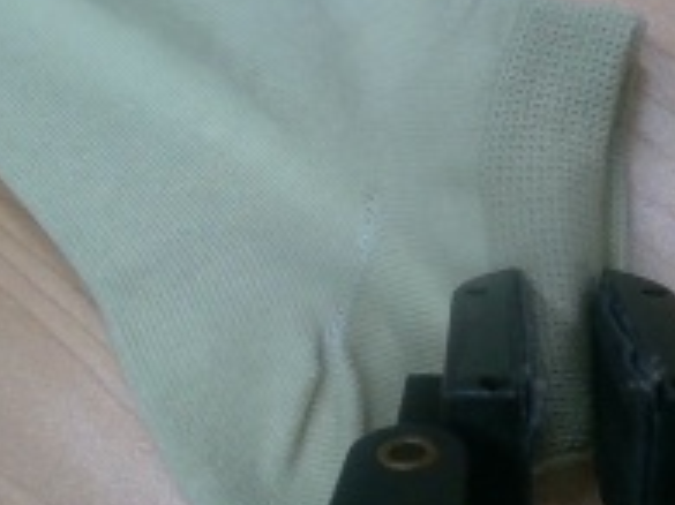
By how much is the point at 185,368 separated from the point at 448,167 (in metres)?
0.05

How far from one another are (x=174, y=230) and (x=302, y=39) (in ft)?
0.12

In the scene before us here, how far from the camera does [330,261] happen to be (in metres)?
0.11

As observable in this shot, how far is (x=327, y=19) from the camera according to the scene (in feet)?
0.43

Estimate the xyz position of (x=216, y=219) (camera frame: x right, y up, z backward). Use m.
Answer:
(-0.018, 0.005, -0.124)

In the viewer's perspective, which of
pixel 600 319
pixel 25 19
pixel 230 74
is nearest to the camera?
pixel 600 319

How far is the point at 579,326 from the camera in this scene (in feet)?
0.30

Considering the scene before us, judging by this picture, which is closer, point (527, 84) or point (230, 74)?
point (527, 84)

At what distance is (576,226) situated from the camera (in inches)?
3.71

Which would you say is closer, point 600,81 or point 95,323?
point 600,81

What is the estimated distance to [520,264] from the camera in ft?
0.31

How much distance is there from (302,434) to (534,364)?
0.03 m

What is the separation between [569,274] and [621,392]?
0.02 metres

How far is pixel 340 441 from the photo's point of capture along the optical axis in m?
0.10

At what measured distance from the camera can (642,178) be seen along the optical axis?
118mm

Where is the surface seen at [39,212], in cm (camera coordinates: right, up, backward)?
(-5.0, 0.6, -14.2)

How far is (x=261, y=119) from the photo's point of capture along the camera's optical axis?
5.05 inches

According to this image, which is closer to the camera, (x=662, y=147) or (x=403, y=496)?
(x=403, y=496)

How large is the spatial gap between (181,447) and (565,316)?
55mm

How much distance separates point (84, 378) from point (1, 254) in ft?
0.11

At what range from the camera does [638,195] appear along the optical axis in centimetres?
11.5

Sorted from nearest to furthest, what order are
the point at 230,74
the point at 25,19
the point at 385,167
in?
the point at 385,167 → the point at 230,74 → the point at 25,19

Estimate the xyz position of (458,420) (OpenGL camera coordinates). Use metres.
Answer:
(0.012, -0.017, -0.074)
